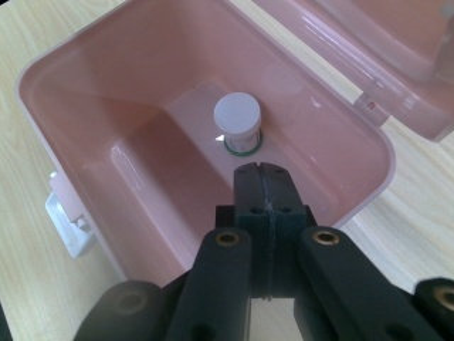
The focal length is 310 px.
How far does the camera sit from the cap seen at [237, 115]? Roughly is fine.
about 10 in
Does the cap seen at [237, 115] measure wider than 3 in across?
no
